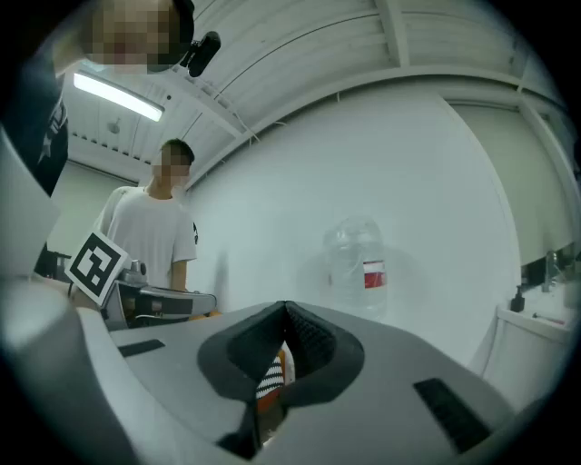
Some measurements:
depth of the spot at (320, 286)
[cm] Format: JSON Answer: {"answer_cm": 80.0}
Report the point-to-point distance between the spot at (238, 188) and the spot at (320, 286). [cm] Format: JSON Answer: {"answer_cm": 131.5}
Check whether the distance from the camera to the spot at (238, 188) is below 60 centimeters. Format: JSON Answer: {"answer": false}
Find how much deeper the spot at (249, 133) is than the spot at (362, 254) in this image. [cm] Format: JSON Answer: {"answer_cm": 88.5}
